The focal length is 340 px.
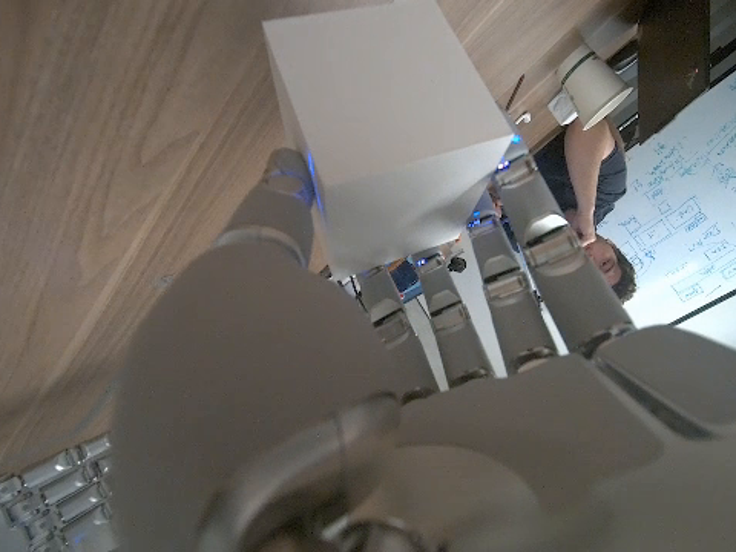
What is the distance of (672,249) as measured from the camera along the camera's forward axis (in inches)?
59.48

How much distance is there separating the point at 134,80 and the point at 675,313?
2120mm

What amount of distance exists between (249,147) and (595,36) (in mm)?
658

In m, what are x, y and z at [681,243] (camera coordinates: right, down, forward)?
(1.483, -0.144, 1.492)

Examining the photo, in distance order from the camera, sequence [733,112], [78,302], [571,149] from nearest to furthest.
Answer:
[78,302], [571,149], [733,112]

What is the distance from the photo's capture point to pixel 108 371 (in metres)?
0.45

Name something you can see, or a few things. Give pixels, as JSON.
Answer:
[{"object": "white cube", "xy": [387, 131]}]

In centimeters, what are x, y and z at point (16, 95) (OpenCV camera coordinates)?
(-15.0, -7.0, 16.3)

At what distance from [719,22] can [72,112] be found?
235.0 centimetres

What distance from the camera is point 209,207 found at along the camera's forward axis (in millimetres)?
297

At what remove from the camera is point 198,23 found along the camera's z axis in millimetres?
178

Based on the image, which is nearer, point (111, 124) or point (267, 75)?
point (111, 124)

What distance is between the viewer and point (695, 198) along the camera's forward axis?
4.763ft

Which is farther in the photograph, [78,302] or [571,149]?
[571,149]

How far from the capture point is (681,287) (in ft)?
4.95

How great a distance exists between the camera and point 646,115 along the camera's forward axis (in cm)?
61.3

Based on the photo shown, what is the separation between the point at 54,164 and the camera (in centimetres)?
19.6

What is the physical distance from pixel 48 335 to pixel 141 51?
26.1 cm
